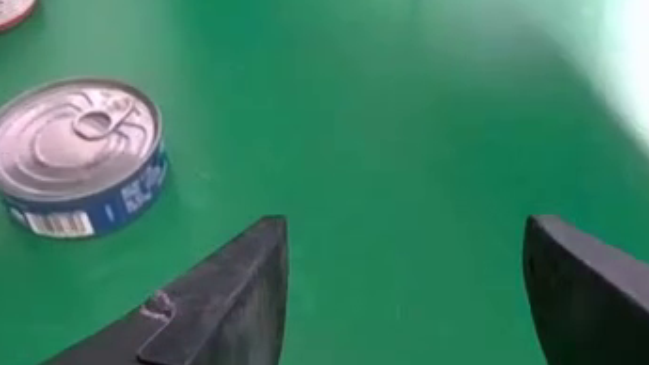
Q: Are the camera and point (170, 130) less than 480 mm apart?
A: Yep.
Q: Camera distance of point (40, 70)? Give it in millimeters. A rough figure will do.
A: 390 mm.
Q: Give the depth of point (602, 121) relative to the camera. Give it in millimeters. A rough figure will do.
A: 376 mm.
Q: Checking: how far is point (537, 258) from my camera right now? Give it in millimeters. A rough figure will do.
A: 101 mm.
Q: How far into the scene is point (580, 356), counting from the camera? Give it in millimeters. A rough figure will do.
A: 87 mm.
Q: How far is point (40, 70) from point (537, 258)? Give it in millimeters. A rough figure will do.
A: 368 mm.
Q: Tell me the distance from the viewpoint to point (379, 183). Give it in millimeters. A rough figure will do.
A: 338 mm.
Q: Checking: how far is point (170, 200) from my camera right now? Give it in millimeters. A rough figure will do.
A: 326 mm.
